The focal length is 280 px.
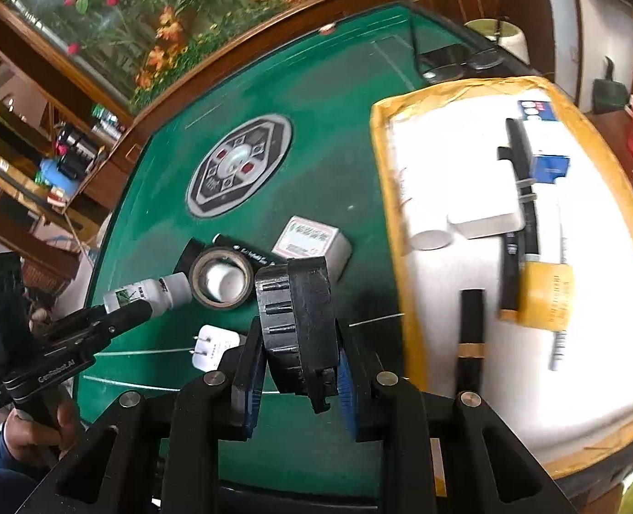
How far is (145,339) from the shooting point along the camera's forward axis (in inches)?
12.24

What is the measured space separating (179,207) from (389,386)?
423mm

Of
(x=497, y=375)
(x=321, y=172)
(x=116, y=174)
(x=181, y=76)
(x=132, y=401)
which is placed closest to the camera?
(x=132, y=401)

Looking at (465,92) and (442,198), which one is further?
(465,92)

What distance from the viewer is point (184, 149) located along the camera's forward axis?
51.1 cm

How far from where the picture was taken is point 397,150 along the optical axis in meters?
0.243

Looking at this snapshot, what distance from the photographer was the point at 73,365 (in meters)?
0.121

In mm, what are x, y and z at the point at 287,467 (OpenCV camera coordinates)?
(-20, 161, 172)

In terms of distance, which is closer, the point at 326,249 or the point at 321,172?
the point at 326,249

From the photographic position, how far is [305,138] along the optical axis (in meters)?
0.332

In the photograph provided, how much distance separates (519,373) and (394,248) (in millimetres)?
117

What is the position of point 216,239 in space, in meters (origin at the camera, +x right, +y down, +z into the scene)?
(-0.110, -0.019, 0.299)

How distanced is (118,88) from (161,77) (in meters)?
0.303

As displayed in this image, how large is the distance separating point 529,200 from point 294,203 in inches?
8.62

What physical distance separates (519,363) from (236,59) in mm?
1427

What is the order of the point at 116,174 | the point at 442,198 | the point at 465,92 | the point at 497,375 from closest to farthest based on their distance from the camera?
the point at 497,375, the point at 442,198, the point at 465,92, the point at 116,174

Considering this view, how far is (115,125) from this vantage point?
1209 millimetres

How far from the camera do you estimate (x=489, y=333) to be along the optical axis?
15.4 centimetres

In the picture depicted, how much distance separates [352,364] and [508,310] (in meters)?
0.128

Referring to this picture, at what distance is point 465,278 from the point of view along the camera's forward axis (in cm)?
17.7

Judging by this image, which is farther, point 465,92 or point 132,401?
point 465,92

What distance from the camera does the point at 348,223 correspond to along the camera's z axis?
0.810ft

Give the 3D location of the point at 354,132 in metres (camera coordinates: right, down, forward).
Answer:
(0.044, -0.141, 0.298)
